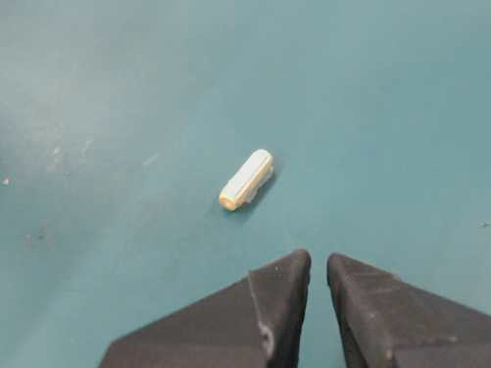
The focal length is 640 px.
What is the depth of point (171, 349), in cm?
8.9
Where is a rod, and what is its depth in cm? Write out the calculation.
Position in the image: (246, 178)
Edges: (224, 209), (271, 153)
Span in the image = √((271 − 224)² + (209 − 153)²) = 73 px
Actual span ≈ 2.5 cm
Distance from the camera = focal length × actual span ÷ span in the image = 640 × 2.5 ÷ 73 = 21.9 cm
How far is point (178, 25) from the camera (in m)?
0.237
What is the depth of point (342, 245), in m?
0.206
